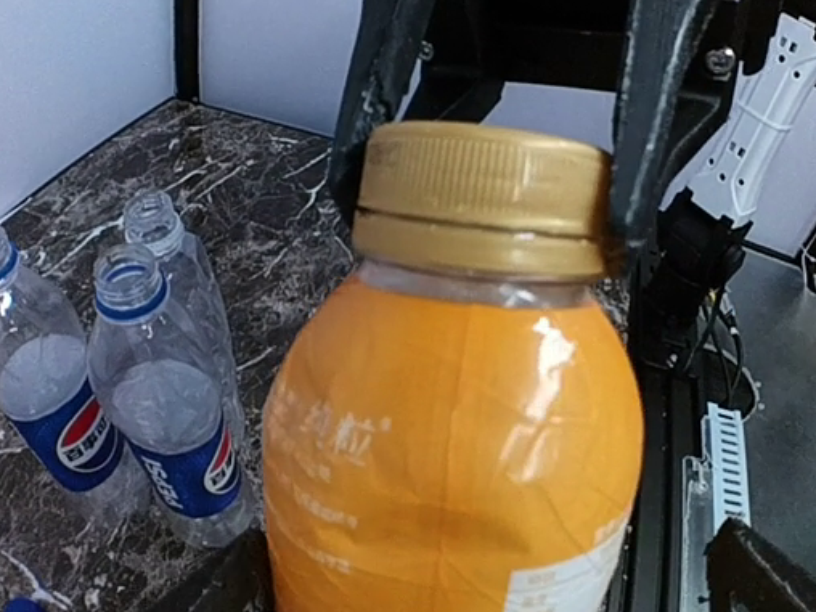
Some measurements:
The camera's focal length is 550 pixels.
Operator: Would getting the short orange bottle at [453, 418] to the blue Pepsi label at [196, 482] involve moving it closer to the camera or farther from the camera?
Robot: farther
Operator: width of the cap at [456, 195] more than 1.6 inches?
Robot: No.
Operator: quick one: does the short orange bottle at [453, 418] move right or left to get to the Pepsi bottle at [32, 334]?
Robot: left
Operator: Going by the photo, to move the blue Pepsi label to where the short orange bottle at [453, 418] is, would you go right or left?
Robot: right
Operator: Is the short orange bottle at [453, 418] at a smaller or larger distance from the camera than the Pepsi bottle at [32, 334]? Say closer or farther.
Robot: closer
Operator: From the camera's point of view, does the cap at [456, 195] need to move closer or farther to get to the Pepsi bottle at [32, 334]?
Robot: farther
